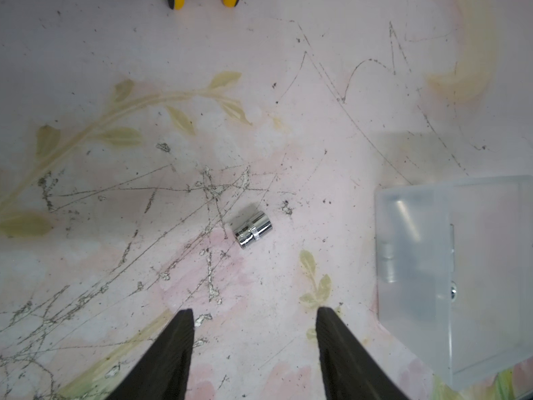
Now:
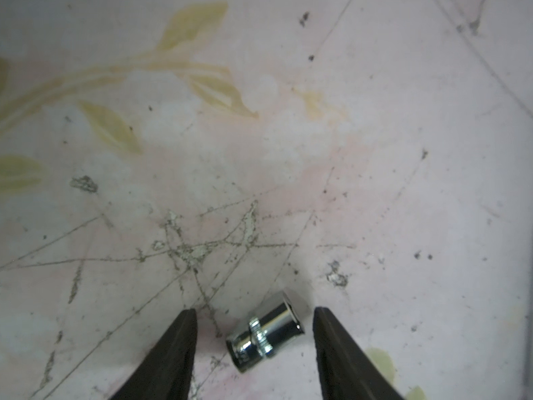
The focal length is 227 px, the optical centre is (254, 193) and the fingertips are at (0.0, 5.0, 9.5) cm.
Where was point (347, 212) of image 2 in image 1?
[291, 176]
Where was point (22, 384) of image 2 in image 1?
[107, 263]
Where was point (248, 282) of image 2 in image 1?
[243, 208]
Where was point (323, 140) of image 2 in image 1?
[281, 140]
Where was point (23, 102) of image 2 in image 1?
[137, 102]
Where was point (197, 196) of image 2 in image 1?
[221, 160]
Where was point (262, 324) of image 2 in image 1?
[254, 222]
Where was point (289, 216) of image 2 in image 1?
[264, 175]
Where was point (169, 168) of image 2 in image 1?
[208, 144]
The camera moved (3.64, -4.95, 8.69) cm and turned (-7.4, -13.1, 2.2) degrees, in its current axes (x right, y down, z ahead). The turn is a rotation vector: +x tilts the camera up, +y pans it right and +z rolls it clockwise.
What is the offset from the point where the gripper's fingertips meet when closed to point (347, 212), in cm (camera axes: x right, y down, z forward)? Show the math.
Match in image 1: (291, 176)
Lens distortion: small
Without the rotation = (291, 176) rotated by (7.4, 13.1, -2.2) degrees = (347, 141)
Disparity in y = 141 − 212 = -71 px
Pixels from centre = 141 − 193 = -52 px
Depth = (focal length × move down − pixels from centre × move ahead) ÷ disparity = (227 × (-4.95) − (-52) × 8.69) ÷ (-71) = (-1123.65 − (-451.88)) ÷ (-71) = -671.77 ÷ (-71) = 9.5 cm
Right of the camera = (x − centre x) × depth ÷ focal length = (347 − 254) × 9.5 ÷ 227 = 3.9 cm
Down from the camera = (y − centre y) × depth ÷ focal length = (212 − 193) × 9.5 ÷ 227 = 0.8 cm
Offset = (right, down, depth) − fingertips = (3.9, 0.8, 9.5) − (0.0, 5.0, 9.5) = (3.9, -4.2, 0.0) cm
If I closed now, would that point be between the fingertips? no
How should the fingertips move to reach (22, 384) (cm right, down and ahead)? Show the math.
Match in image 1: (107, 263)
Lens distortion: small
Without the rotation = (107, 263) rotated by (7.4, 13.1, -2.2) degrees = (177, 230)
Disparity in x = 177 − 22 = 155 px
Pixels from centre = 177 − 254 = -77 px
Depth = (focal length × move right − pixels from centre × move ahead) ÷ disparity = (227 × 3.64 − (-77) × 8.69) ÷ 155 = (826.28 − (-669.13)) ÷ 155 = 1495.41 ÷ 155 = 9.6 cm
Right of the camera ≈ -9.8 cm
Down from the camera ≈ 7.6 cm
Offset = (right, down, depth) − fingertips = (-9.8, 7.6, 9.6) − (0.0, 5.0, 9.5) = (-9.8, 2.6, 0.1) cm
If I closed now, would that point be between the fingertips? no
